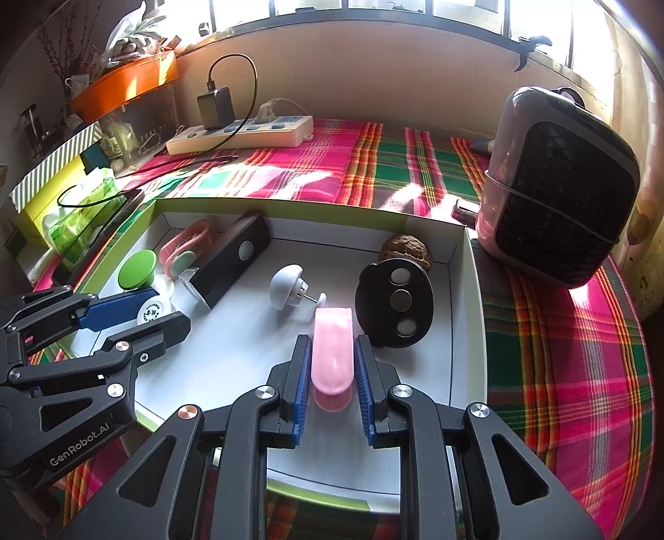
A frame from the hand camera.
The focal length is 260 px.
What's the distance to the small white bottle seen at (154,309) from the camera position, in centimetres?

12.6 cm

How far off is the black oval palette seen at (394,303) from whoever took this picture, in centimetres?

12.0 cm

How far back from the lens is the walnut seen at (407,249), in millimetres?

137 mm

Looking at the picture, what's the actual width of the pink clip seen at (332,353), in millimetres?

17 mm

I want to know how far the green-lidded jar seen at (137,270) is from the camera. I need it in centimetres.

13.0 cm

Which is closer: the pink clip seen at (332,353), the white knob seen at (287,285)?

the pink clip

